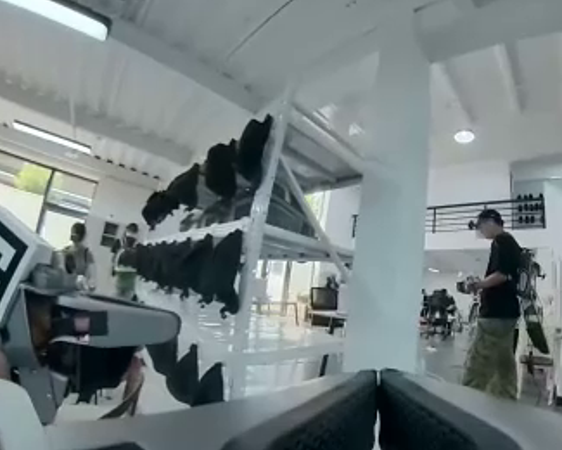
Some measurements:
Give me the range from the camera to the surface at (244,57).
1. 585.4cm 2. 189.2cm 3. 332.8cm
2
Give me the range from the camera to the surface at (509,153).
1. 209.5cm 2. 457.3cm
2
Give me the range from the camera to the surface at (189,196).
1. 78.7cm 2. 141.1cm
2
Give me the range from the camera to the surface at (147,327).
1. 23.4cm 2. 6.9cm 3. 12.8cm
1
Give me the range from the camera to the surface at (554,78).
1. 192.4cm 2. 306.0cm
2
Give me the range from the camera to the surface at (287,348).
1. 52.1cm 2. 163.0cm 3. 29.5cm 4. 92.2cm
4
